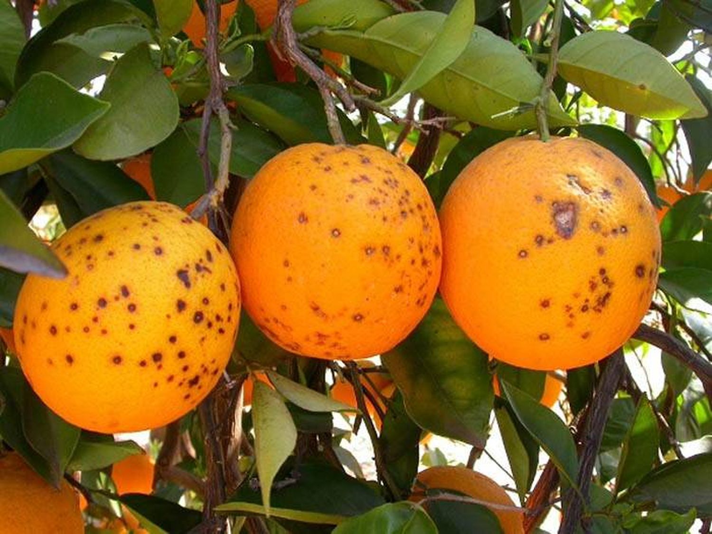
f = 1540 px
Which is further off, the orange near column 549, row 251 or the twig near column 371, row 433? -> The twig
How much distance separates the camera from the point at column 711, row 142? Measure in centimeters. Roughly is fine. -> About 72 centimetres
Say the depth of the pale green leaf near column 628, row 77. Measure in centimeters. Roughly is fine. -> About 51 centimetres
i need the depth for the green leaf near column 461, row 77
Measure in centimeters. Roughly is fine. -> About 51 centimetres
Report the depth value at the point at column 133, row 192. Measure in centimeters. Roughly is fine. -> About 55 centimetres
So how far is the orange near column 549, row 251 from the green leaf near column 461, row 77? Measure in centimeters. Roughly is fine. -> About 8 centimetres
